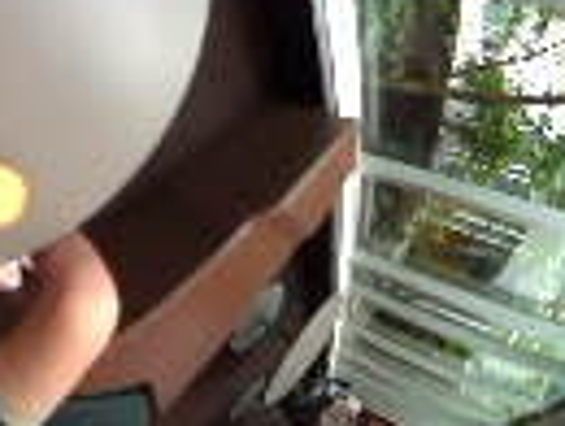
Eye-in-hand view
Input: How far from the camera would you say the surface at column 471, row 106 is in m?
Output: 1.59 metres
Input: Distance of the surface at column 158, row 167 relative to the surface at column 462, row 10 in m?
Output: 1.45 metres
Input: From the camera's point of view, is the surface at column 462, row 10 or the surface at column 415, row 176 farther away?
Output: the surface at column 415, row 176
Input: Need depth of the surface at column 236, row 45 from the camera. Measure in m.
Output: 1.25 metres
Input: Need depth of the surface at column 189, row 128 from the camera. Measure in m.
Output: 1.20 metres
